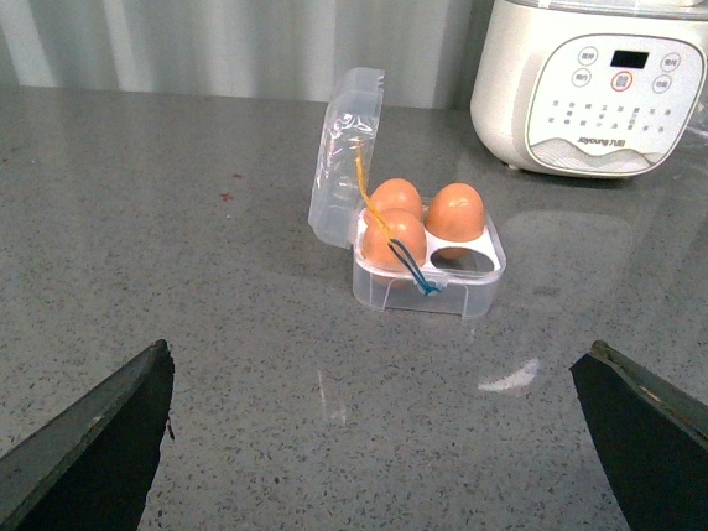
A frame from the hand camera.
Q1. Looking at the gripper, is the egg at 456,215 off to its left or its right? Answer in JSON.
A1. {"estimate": "right"}

